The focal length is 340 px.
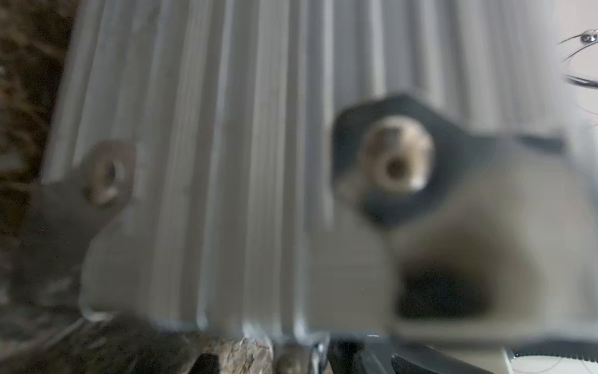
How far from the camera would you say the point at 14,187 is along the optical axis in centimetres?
5.7

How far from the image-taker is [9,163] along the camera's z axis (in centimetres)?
5.6

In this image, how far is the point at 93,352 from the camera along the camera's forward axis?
7.2 centimetres

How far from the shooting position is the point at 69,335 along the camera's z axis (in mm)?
67

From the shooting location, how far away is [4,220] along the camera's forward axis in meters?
0.06

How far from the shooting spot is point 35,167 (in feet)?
0.20

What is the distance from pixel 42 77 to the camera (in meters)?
0.06

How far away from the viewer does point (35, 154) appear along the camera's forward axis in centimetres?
6.0

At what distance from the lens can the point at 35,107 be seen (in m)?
0.06
